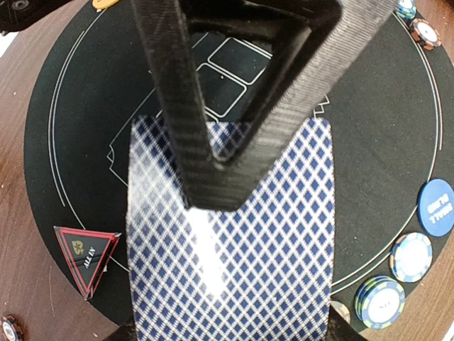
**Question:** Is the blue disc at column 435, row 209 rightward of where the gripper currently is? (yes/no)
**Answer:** yes

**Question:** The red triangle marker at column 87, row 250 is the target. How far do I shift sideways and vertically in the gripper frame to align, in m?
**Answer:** It's 0.120 m to the left and 0.035 m down.

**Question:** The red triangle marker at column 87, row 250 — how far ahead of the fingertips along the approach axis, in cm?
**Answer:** Something like 6.1 cm.

